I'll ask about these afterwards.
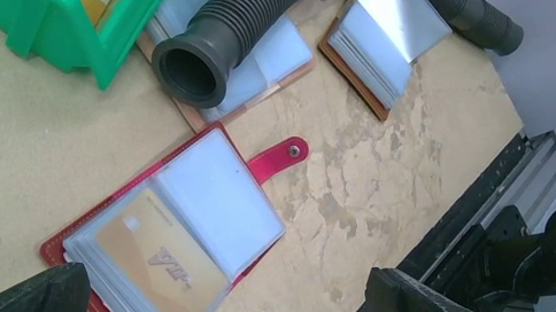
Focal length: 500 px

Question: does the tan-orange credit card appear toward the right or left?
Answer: left

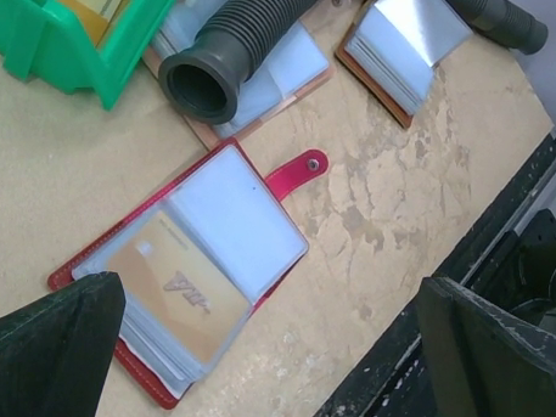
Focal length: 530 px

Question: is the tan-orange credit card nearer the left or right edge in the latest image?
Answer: left

